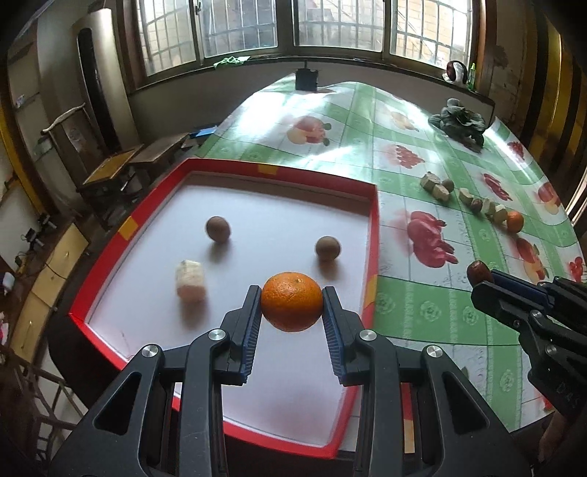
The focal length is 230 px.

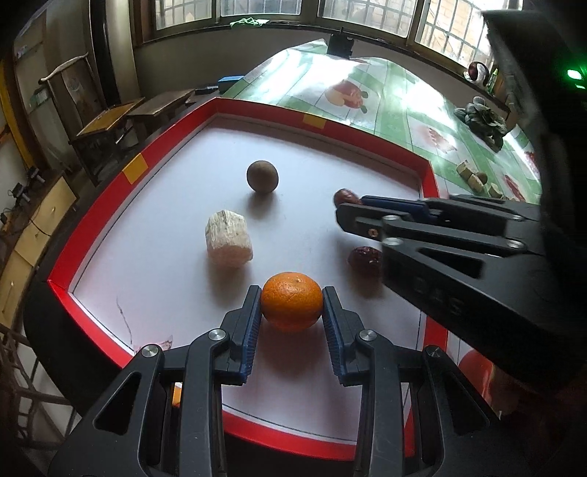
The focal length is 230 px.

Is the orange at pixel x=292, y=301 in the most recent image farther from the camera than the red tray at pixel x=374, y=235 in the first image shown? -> no
